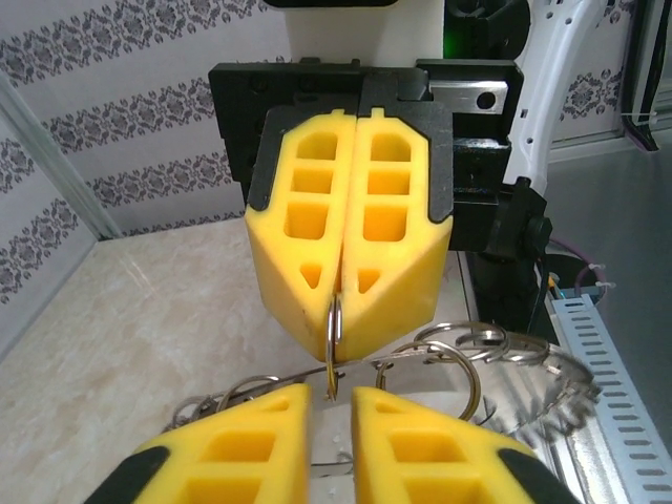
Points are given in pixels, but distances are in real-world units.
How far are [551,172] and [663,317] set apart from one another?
0.962 feet

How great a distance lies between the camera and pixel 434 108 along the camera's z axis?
115mm

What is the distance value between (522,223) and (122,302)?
607mm

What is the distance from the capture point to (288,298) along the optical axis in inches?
3.72

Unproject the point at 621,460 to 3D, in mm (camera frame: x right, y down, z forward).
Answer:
(235, 165, 328)

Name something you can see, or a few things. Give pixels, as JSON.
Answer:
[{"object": "small silver split ring", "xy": [334, 328]}, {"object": "keyring", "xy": [588, 390]}]

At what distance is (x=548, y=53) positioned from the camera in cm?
36.4

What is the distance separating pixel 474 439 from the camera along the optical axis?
6.8cm

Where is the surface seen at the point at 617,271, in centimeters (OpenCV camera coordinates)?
(32.8, 1.8, 46.4)

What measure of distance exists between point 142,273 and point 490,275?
57.8 centimetres

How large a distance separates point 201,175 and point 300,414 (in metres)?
0.800

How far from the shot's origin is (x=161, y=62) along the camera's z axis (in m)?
0.675

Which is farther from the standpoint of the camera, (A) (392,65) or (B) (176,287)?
(B) (176,287)

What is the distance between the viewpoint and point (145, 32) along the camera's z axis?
2.118 ft

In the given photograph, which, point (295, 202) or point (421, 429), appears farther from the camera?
point (295, 202)

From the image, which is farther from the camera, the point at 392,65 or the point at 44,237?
the point at 44,237

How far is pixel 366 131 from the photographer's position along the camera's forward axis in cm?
11.2

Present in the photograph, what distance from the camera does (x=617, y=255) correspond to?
48.0 centimetres
